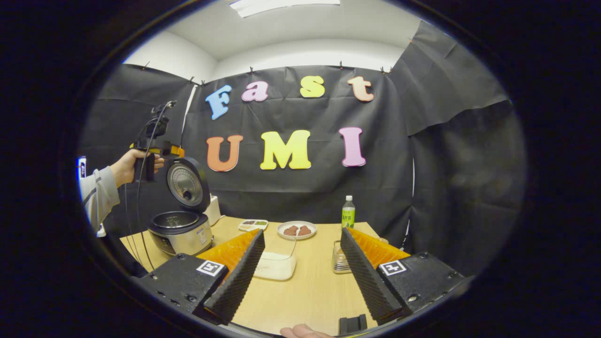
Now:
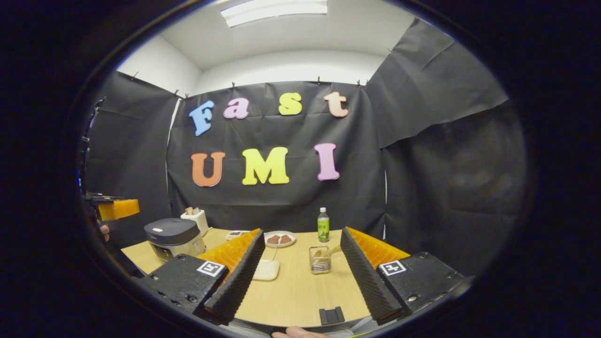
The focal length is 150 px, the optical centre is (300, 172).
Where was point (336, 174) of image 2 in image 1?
[362, 161]
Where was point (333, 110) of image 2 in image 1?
[357, 94]
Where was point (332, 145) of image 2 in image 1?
[358, 130]
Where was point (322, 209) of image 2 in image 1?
[348, 197]
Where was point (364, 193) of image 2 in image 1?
[391, 183]
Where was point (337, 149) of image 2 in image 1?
[363, 134]
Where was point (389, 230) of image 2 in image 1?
[413, 225]
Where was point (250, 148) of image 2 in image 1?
[270, 130]
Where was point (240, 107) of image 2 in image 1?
[259, 90]
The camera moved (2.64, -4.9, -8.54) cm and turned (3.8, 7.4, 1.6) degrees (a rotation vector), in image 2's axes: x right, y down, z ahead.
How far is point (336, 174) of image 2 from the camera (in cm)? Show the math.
Same point in image 1: (362, 161)
Lens distortion: small
Without the rotation = (362, 161) rotated by (-3.8, -7.4, -1.6) degrees = (340, 170)
Shift in x = 340 - 336 = 4 px, too small to triangulate
Estimated depth ~ 107.9 cm
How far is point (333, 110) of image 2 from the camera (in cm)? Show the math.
Same point in image 1: (357, 94)
Lens distortion: too large to triangulate
Estimated depth ~ 116.6 cm
